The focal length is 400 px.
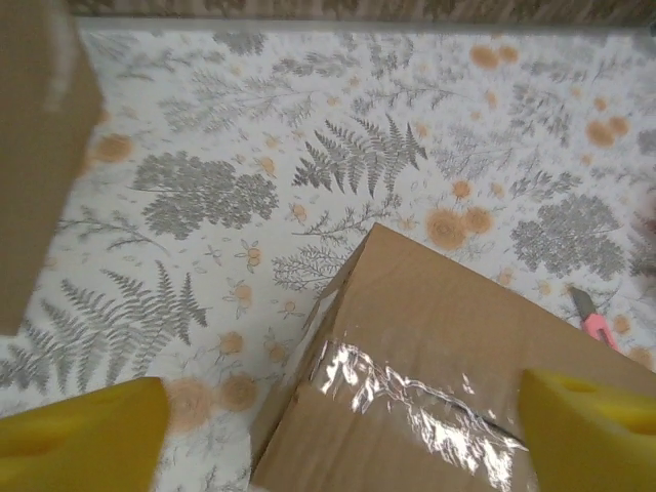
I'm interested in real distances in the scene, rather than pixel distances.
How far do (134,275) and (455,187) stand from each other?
332mm

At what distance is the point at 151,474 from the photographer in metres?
0.089

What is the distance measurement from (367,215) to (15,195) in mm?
284

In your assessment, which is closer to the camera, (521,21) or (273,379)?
(273,379)

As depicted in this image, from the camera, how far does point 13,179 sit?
26.2cm

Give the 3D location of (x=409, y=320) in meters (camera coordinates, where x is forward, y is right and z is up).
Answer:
(0.196, 0.038, -0.036)

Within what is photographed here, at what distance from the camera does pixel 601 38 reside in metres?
0.593

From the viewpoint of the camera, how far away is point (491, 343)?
0.201 metres

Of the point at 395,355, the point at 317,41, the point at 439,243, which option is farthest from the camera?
the point at 317,41

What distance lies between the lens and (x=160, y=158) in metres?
0.378

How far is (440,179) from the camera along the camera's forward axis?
0.437m

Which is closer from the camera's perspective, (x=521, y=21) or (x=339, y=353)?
(x=339, y=353)

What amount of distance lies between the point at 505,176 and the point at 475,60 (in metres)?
0.172

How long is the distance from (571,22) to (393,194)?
0.468 metres

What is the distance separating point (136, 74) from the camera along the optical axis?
0.404 m

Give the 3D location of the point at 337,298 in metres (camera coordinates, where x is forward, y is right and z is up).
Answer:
(0.196, 0.003, -0.026)

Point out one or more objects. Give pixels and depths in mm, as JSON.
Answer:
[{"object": "taped box", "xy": [441, 358], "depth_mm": 193}]

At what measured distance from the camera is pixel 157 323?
32.6cm
